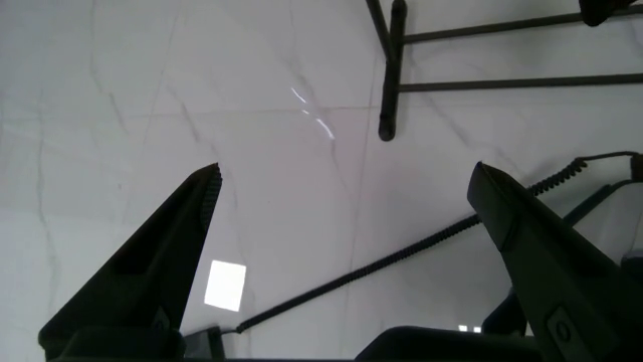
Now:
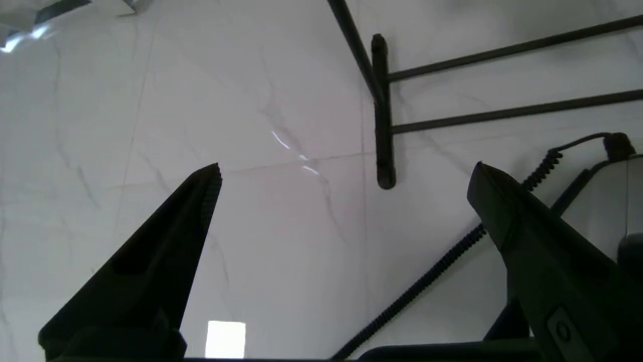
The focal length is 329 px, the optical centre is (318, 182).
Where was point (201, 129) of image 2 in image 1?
[225, 70]
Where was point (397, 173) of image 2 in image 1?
[397, 127]
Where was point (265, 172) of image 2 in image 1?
[280, 115]
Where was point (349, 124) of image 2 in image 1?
[361, 79]
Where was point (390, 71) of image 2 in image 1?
[406, 34]
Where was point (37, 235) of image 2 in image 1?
[71, 152]
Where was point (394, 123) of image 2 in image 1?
[401, 82]
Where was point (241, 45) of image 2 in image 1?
out of view
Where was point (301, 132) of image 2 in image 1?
[317, 82]
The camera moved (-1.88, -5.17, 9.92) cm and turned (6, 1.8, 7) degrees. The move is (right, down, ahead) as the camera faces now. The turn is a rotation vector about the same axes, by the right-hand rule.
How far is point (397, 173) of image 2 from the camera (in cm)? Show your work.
Match in image 1: (397, 127)
Lens distortion: small
Without the rotation = (397, 127) rotated by (-6, -1.8, -7) degrees = (380, 154)
Parallax in y = 154 - 173 = -19 px
Pixels from centre = 154 - 182 = -28 px
Depth = (focal length * move down - pixels from centre * move ahead) / parallax = (329 * (-5.17) - (-28) * 9.92) / (-19) = (-1700.93 - (-277.76)) / (-19) = -1423.17 / (-19) = 74.9 cm
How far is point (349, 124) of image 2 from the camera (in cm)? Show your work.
Match in image 1: (361, 79)
Lens distortion: small
Without the rotation = (361, 79) rotated by (-6, -1.8, -7) degrees = (339, 112)
Parallax in y = 112 - 124 = -12 px
Pixels from centre = 112 - 182 = -70 px
Depth = (focal length * move down - pixels from centre * move ahead) / parallax = (329 * (-5.17) - (-70) * 9.92) / (-12) = (-1700.93 - (-694.4)) / (-12) = -1006.53 / (-12) = 83.9 cm
